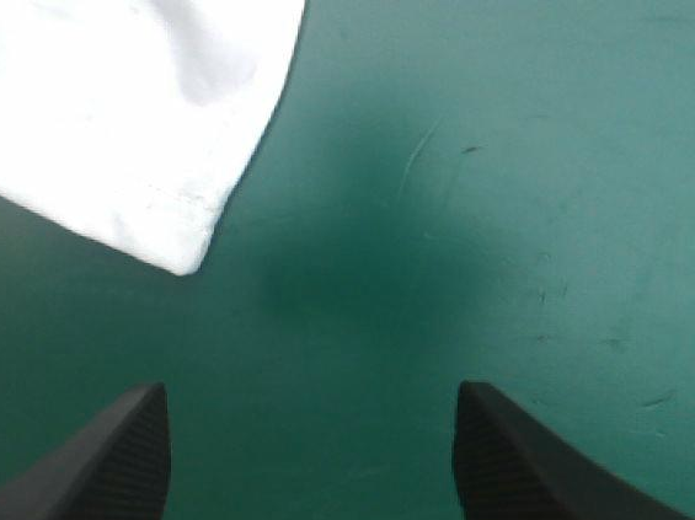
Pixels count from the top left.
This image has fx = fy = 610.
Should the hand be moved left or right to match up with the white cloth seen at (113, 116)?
Left
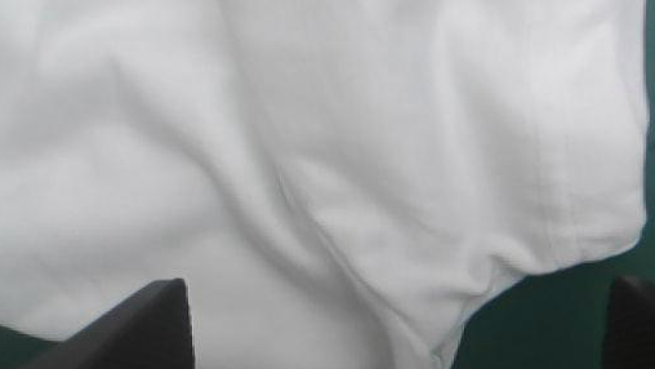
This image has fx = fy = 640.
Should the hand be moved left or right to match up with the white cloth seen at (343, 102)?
Left
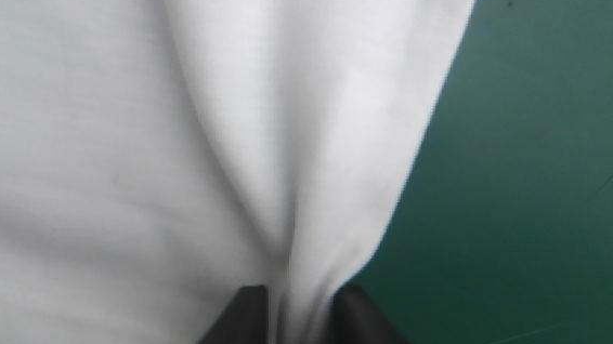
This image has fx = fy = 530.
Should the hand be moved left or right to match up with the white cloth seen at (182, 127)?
Left
